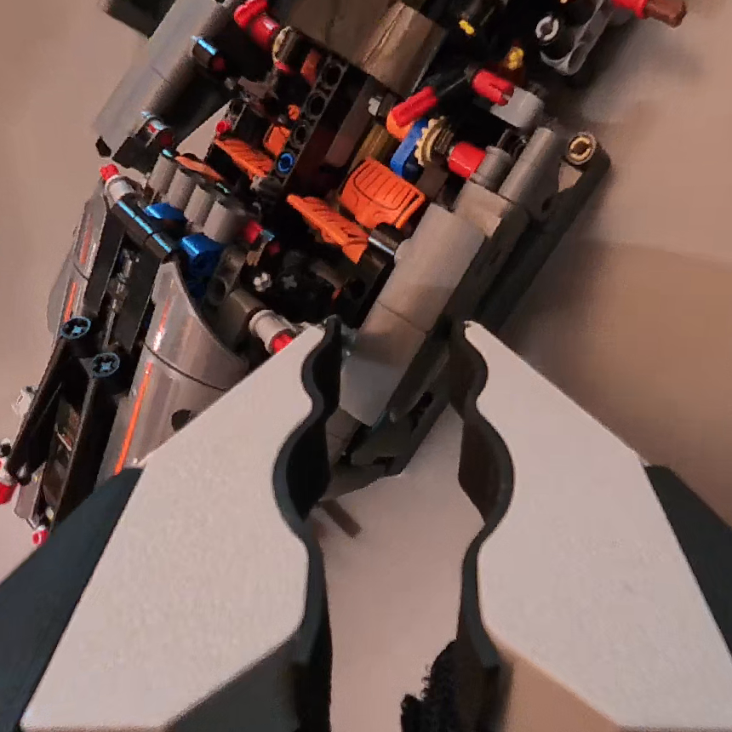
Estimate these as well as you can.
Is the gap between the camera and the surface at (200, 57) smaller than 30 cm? yes
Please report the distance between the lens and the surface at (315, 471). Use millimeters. 104 mm
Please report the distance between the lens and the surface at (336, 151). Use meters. 0.166 m
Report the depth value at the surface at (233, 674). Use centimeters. 6.6 cm
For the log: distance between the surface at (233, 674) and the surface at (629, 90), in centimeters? 15.9 cm
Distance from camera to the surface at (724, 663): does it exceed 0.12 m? no
